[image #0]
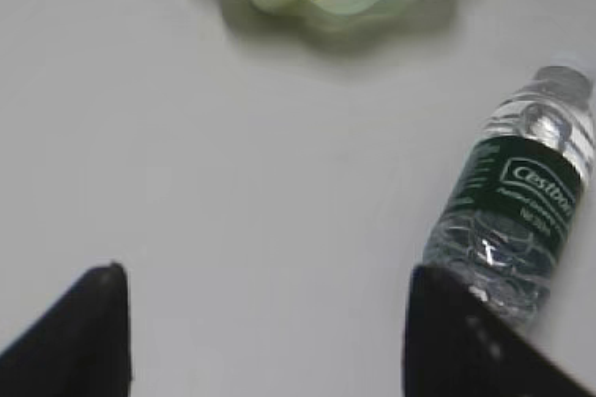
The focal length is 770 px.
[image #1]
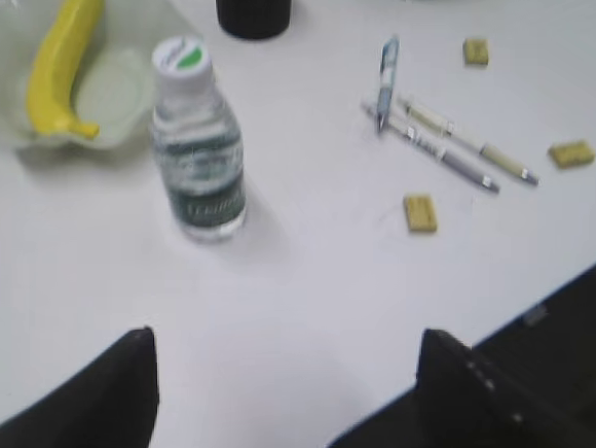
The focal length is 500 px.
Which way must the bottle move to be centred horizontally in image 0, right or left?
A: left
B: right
A

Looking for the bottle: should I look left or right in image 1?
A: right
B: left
B

